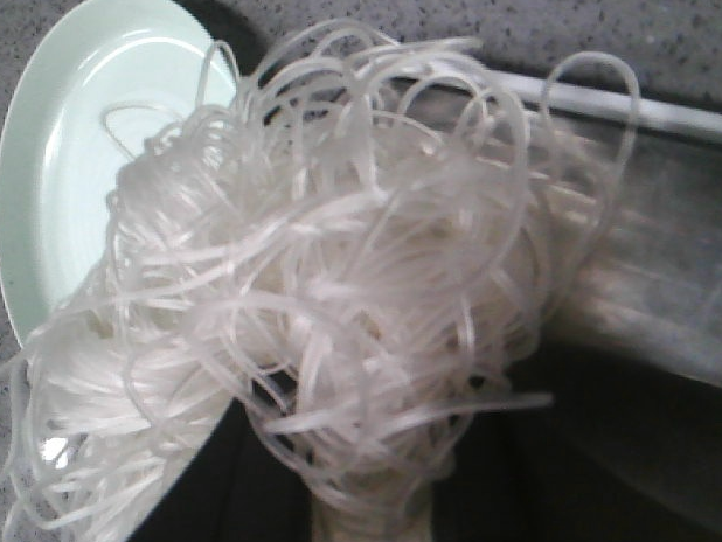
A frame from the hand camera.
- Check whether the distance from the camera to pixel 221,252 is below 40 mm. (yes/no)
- No
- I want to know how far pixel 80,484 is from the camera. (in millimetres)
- I'd estimate 136 mm.
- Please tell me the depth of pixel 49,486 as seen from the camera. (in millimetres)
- About 145 mm from the camera.
